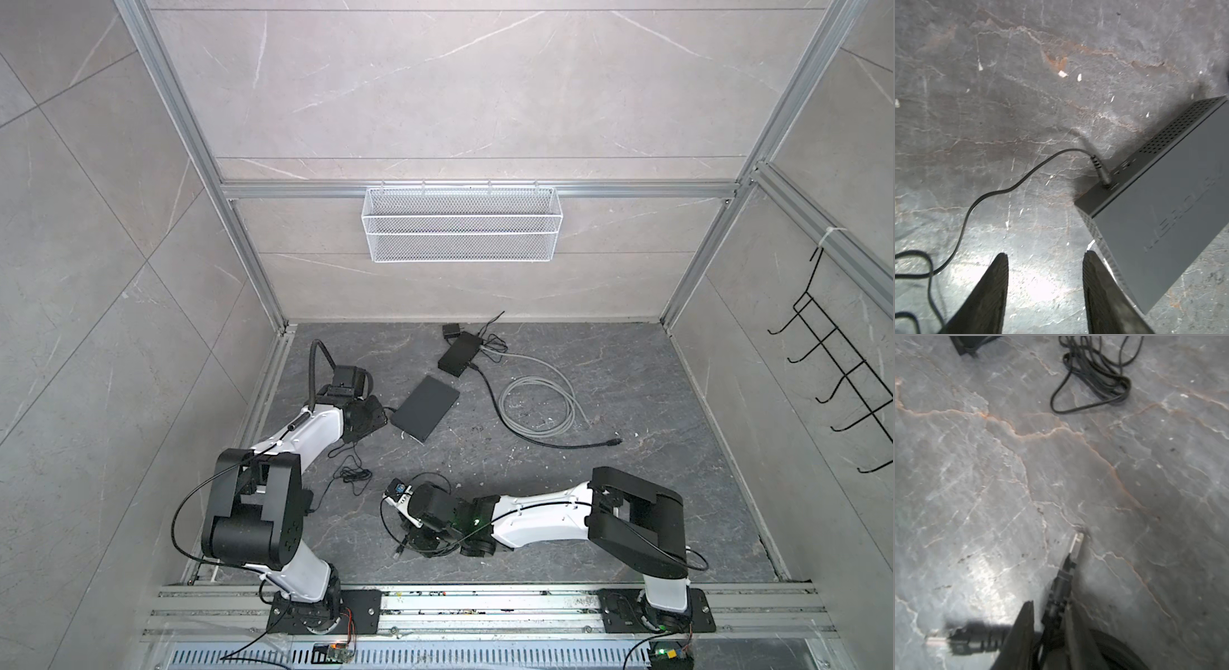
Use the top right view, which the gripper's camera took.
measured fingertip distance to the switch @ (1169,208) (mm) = 120
